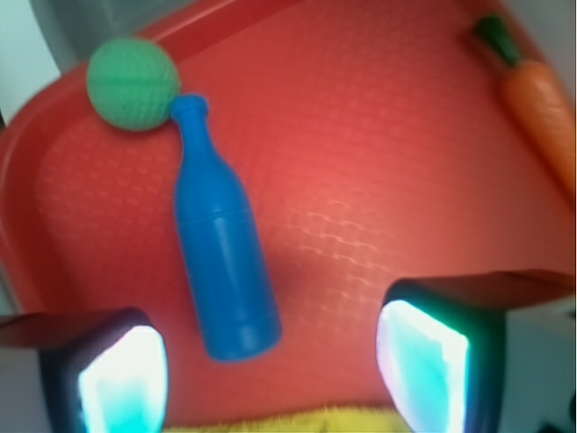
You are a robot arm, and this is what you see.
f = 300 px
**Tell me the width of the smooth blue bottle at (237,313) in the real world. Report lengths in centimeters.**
2.9 cm

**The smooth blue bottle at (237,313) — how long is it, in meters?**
0.108 m

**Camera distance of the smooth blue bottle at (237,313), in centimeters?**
10.8 cm

